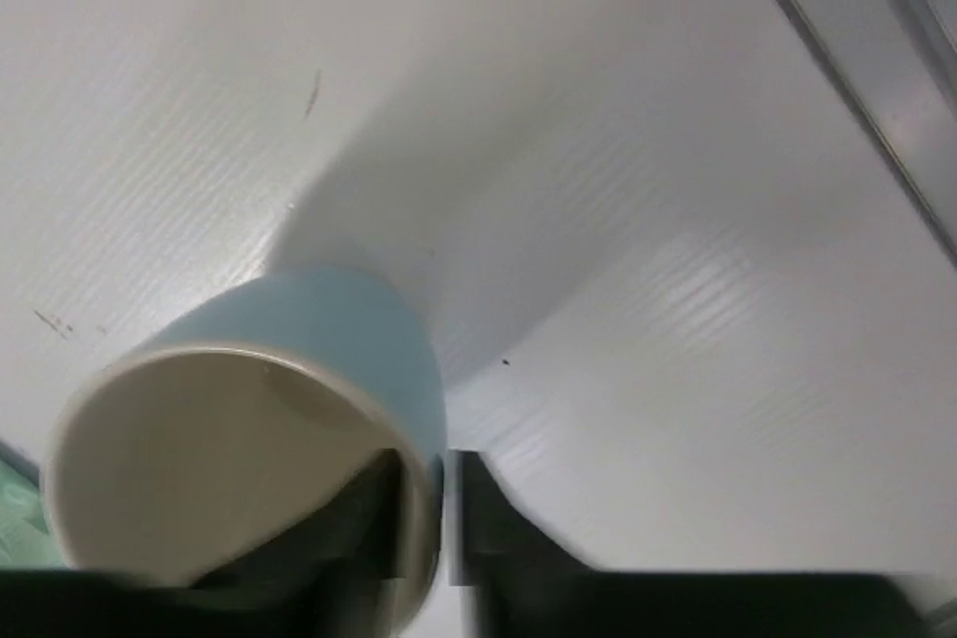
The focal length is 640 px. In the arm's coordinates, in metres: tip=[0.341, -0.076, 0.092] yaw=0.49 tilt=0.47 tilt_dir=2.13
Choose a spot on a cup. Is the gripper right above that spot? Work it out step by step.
Cup: pixel (269, 407)
Spot straight below the gripper: (428, 465)
Gap right in the image ≈ -0.057 m
Gap up in the image ≈ -0.011 m, after correcting for the viewing angle (in raw pixels, the point is above the landing spot)
Image right, in the arm's axes = (cos(yaw), sin(yaw)) = (cos(0.49), sin(0.49)) = (0.882, 0.471)
Image up, in the arm's axes = (-sin(yaw), cos(yaw)) = (-0.471, 0.882)
Move = gap right × image right + gap up × image up = -0.057 × (0.882, 0.471) + (-0.011) × (-0.471, 0.882) = (-0.045, -0.037) m
New position = tip + move = (0.341, -0.076) + (-0.045, -0.037) = (0.296, -0.113) m
Length of the move = √((-0.045)² + (-0.037)²) = 0.058 m
Lined up (within 0.02 m)? 0.058 ≥ 0.02, so no
